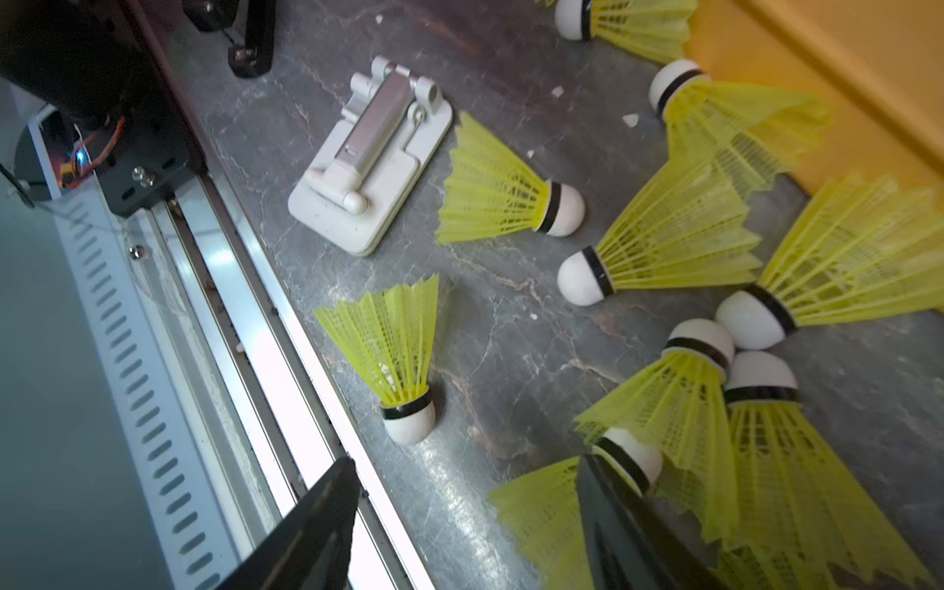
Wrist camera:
Moving straight along its axis, the tool tip reaches the level of the shuttlecock at (381, 330) after 77mm.
To line up with the shuttlecock at (381, 330), the gripper must shift left.
